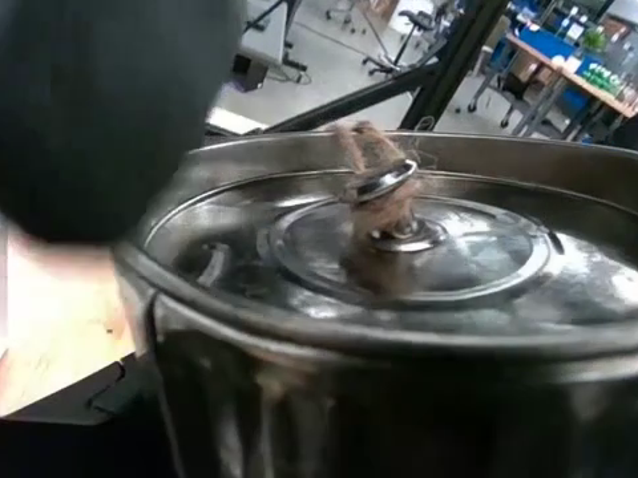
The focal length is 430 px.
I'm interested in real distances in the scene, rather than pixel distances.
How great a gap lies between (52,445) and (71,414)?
1.2cm

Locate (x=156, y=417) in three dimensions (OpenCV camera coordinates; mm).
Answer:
(-26, 28, 68)

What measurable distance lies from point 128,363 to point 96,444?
0.020 meters

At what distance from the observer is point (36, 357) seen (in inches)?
12.09

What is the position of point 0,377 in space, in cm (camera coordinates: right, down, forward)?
(-21.2, 9.3, 28.8)

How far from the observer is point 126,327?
35.3 cm

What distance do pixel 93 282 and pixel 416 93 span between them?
442 mm

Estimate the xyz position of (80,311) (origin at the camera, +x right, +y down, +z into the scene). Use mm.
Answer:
(-191, 58, 348)

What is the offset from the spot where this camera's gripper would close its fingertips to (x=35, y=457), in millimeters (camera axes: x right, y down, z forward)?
(-43, 3, -64)

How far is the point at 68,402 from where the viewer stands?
0.062m

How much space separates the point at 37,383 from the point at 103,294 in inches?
3.57

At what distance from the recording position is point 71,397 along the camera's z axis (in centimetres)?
6.3

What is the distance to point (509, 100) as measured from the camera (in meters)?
4.544

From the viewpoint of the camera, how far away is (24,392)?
287 millimetres

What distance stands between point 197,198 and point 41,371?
0.266 meters

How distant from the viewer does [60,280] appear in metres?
0.362

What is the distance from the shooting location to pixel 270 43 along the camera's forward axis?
0.893 m

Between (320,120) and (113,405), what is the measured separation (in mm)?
541

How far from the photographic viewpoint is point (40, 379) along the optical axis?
0.298 meters
